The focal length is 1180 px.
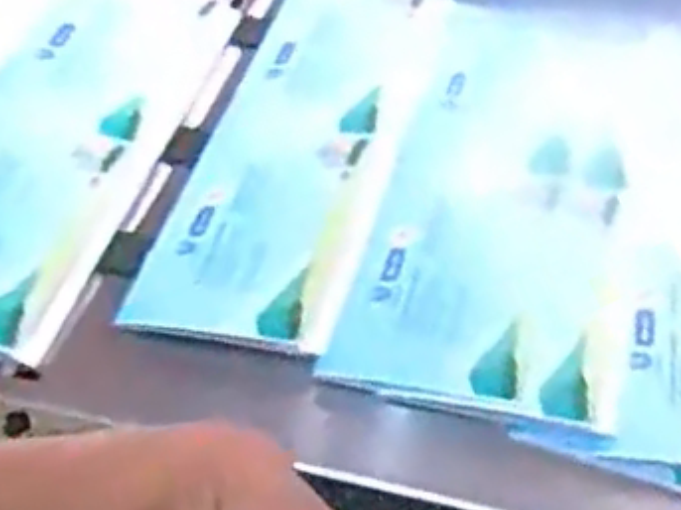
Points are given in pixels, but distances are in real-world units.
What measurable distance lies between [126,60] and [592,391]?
0.375 m

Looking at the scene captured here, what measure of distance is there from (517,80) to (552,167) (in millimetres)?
79

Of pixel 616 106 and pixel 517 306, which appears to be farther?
pixel 616 106

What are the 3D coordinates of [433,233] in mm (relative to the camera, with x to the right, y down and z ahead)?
(51, -12, 640)

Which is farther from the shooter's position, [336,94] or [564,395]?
[336,94]

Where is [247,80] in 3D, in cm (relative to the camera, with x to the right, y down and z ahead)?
(-5.9, -11.2, 75.6)

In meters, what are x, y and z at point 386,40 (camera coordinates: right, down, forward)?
(0.029, -0.136, 0.746)

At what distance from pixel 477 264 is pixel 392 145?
0.106 meters

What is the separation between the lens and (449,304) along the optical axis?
605 millimetres

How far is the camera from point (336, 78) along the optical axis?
738 millimetres

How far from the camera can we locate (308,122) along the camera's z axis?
0.713 meters

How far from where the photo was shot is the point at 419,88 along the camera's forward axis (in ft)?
2.346

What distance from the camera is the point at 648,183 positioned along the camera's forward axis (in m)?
0.643

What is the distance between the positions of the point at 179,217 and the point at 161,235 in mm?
16

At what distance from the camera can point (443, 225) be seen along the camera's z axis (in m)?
0.642

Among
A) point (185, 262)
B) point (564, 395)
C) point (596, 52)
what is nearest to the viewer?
point (564, 395)

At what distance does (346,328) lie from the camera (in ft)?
1.966

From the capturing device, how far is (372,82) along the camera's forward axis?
2.367 feet

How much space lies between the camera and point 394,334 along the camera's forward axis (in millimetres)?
594

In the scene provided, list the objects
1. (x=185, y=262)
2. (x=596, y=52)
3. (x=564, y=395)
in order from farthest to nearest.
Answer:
(x=596, y=52) > (x=185, y=262) > (x=564, y=395)

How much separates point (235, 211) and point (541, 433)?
0.222 m

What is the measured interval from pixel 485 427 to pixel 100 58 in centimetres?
36.1

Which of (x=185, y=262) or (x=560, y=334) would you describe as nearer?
(x=560, y=334)
